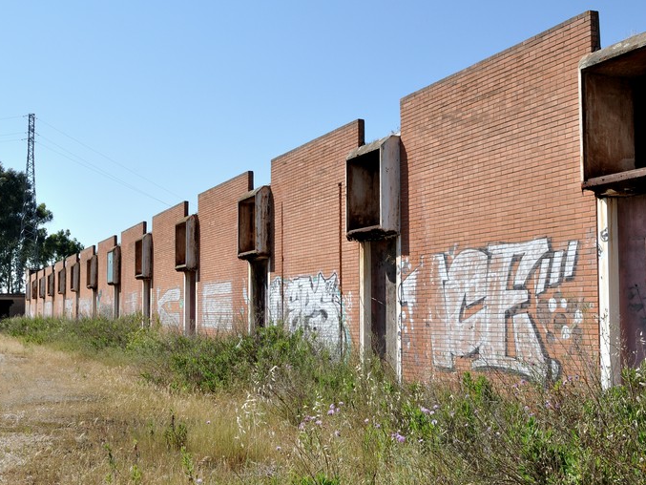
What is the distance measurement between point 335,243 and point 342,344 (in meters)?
1.87

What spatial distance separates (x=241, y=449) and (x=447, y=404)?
7.53ft

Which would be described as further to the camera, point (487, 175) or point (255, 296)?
point (255, 296)

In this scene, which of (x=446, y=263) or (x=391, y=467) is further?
(x=446, y=263)

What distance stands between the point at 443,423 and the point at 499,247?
360 cm

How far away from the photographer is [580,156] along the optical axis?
701 centimetres

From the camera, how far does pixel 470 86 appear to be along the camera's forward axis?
8.86m

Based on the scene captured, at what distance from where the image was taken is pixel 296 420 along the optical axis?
7.49 m

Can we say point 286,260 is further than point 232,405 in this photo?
Yes

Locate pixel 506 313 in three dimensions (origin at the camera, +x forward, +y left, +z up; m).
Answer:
(7.85, -2.21, -0.86)

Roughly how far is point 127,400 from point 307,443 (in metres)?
5.83

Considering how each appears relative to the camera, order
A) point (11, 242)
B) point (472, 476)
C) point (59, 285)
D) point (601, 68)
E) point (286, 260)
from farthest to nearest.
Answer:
point (11, 242)
point (59, 285)
point (286, 260)
point (601, 68)
point (472, 476)

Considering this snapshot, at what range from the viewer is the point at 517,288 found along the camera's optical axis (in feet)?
25.3

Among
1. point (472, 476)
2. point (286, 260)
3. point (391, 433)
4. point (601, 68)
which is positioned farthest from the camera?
point (286, 260)

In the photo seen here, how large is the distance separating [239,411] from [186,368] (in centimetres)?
345

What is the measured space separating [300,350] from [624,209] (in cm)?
589

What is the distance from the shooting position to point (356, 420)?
634cm

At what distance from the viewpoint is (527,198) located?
7.75 m

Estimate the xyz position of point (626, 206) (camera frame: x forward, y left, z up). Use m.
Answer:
(6.81, -3.19, 0.38)

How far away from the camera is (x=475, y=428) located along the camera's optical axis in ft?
15.3

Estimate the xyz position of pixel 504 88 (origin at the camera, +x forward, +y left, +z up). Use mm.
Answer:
(8251, -2284, 1938)

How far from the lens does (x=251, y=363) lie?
11189mm

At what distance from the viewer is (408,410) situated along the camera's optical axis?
224 inches
